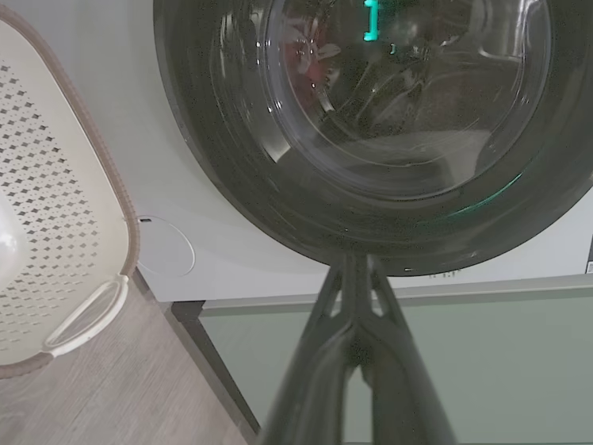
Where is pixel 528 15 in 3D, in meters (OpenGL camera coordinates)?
(0.221, 0.201, -0.339)

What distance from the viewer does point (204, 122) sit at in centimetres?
45.2

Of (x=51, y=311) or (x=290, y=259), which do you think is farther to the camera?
(x=290, y=259)

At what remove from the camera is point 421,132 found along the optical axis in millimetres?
439

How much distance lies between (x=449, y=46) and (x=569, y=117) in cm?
14.4

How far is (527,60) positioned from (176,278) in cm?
57.5

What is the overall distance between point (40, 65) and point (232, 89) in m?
0.18

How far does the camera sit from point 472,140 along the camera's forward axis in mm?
417

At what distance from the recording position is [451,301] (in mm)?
544

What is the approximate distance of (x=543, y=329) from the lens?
0.52m

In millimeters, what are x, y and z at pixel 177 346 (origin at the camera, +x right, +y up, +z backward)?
(-221, -233, -786)

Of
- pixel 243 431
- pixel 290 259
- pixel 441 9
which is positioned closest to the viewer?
pixel 441 9

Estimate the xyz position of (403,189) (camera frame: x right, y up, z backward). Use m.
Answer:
(0.133, 0.041, -0.472)

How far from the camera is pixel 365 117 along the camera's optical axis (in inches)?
17.92

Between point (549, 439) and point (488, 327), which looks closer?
point (488, 327)

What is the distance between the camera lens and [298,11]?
413mm

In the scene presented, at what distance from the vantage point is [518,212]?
1.333 ft

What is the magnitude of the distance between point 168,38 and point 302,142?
176 mm

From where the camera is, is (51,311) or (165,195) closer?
(51,311)

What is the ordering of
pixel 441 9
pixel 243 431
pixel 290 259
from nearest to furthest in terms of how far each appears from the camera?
1. pixel 441 9
2. pixel 290 259
3. pixel 243 431

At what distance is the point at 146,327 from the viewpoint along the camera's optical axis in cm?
71.5

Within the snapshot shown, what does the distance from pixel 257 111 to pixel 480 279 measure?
0.35 meters

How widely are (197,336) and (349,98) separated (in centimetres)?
55.3
